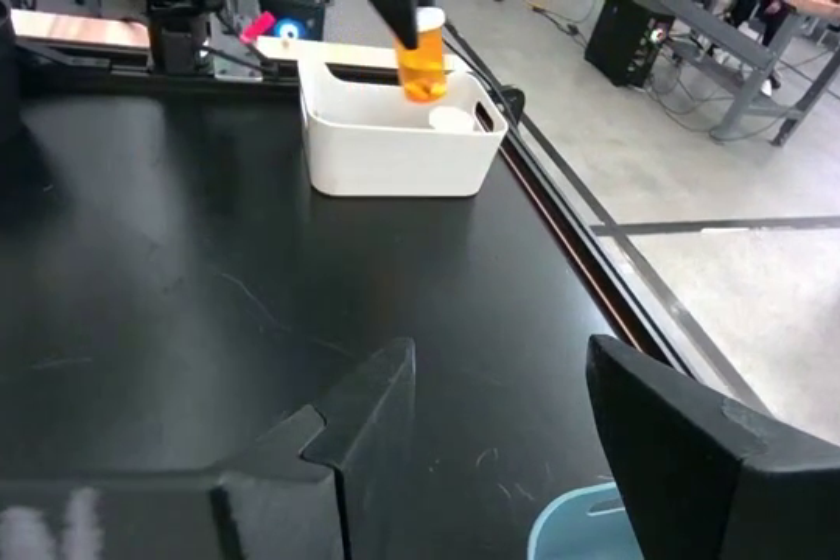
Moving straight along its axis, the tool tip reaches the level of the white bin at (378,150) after 37.7 centimeters.
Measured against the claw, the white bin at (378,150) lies left.
